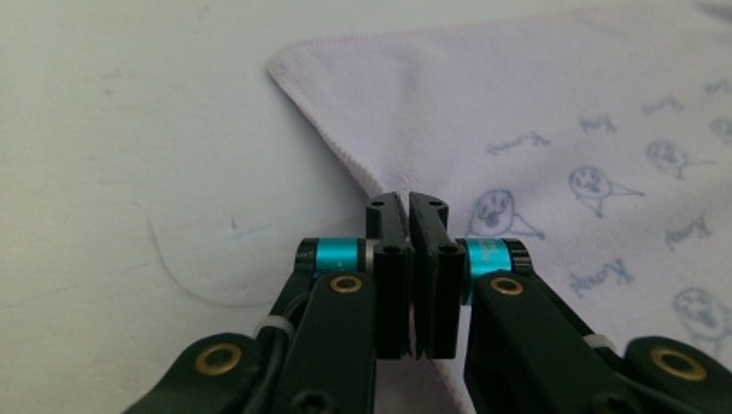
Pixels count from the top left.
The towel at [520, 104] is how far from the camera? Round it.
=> About 0.18 metres.
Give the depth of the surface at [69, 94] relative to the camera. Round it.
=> About 0.13 metres.
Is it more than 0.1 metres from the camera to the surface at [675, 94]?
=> Yes.
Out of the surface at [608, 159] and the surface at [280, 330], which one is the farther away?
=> The surface at [608, 159].
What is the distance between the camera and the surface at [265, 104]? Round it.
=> About 0.15 metres.
